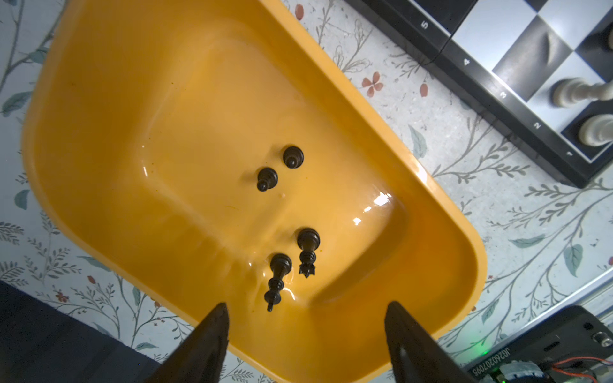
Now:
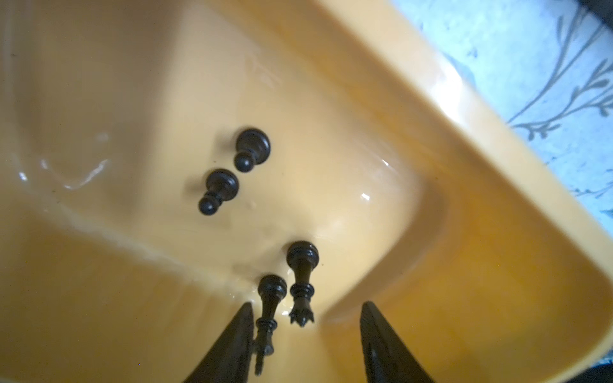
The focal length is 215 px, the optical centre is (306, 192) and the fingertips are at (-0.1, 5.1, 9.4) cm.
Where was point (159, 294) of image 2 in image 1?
[203, 248]
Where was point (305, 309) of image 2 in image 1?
[310, 264]
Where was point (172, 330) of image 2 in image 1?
[210, 273]
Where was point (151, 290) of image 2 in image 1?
[199, 244]
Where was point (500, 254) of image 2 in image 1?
[436, 248]
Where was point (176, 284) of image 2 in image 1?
[214, 245]
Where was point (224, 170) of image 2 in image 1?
[271, 169]
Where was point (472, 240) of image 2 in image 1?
[423, 243]
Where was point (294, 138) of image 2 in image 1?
[318, 158]
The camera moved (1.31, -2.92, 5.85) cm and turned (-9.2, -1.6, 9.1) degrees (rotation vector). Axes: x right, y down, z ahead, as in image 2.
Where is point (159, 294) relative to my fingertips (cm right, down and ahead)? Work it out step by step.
Same point in image 1: (203, 248)
Lens distortion: small
Without the rotation = (203, 248) rotated by (9.2, 1.6, -9.1) degrees = (221, 226)
Parallax in y = 226 - 294 = -68 px
Pixels from centre = 226 - 192 = 34 px
Depth = (focal length * move down - pixels from centre * move ahead) / parallax = (215 * (-2.92) - 34 * 5.85) / (-68) = (-627.8 - 198.9) / (-68) = -826.7 / (-68) = 12.2 cm
Right of the camera: about -8.4 cm
Down from the camera: about 5.5 cm
Offset = (right, down, depth) - fingertips = (-8.4, 5.5, 12.2) - (-0.1, 5.1, 9.4) = (-8.3, 0.4, 2.8) cm
Would the fingertips close on that exact spot? no
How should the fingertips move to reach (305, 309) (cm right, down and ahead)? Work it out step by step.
Same point in image 1: (310, 264)
Lens distortion: small
Without the rotation = (310, 264) rotated by (9.2, 1.6, -9.1) degrees = (324, 226)
Parallax in y = 226 - 309 = -83 px
Pixels from centre = 226 - 192 = 34 px
Depth = (focal length * move down - pixels from centre * move ahead) / parallax = (215 * (-2.92) - 34 * 5.85) / (-83) = (-627.8 - 198.9) / (-83) = -826.7 / (-83) = 10.0 cm
Right of the camera: about -0.1 cm
Down from the camera: about 5.1 cm
Offset = (right, down, depth) - fingertips = (-0.1, 5.1, 10.0) - (-0.1, 5.1, 9.4) = (0.0, 0.0, 0.6) cm
Would the fingertips close on that exact spot? maybe
